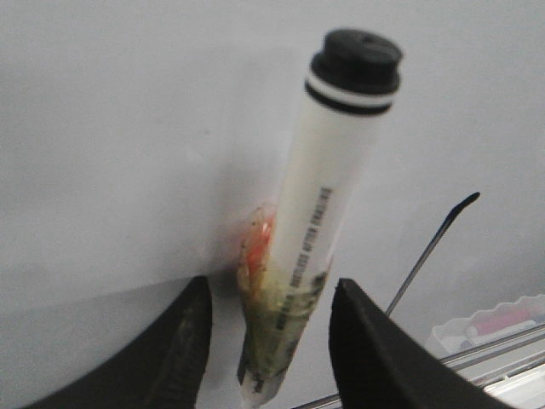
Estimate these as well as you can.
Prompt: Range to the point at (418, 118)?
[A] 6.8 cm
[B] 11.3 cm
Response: B

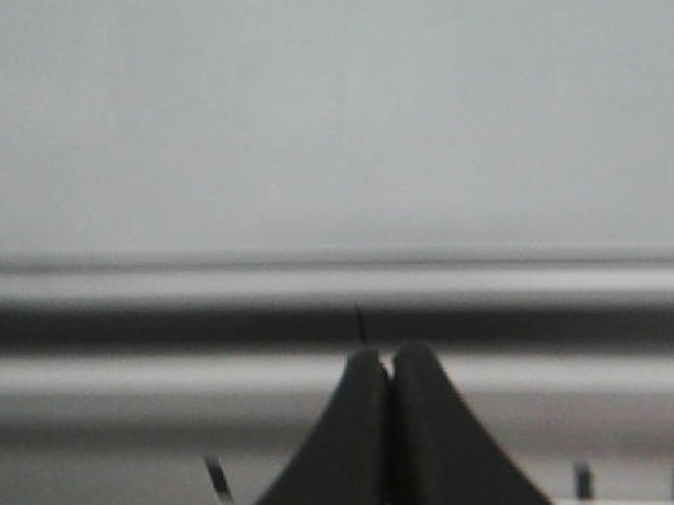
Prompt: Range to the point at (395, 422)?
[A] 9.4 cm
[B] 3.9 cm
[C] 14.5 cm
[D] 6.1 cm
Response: A

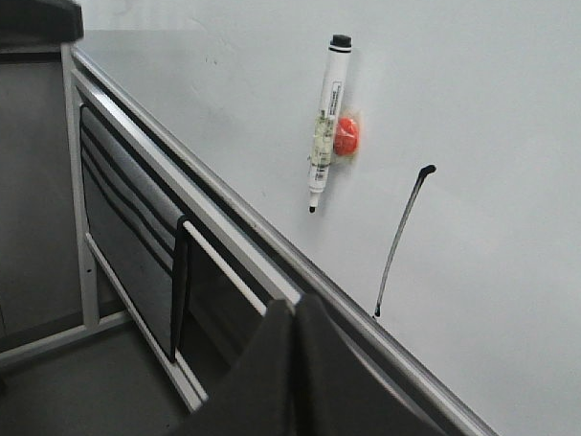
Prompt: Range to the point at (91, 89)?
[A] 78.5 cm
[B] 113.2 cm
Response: A

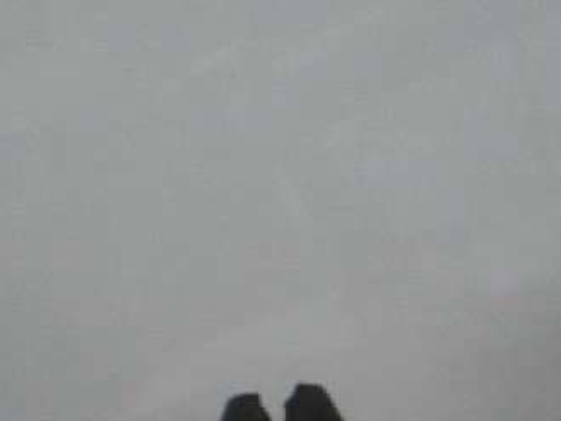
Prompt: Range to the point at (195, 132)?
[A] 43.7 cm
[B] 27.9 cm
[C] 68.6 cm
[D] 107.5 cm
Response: B

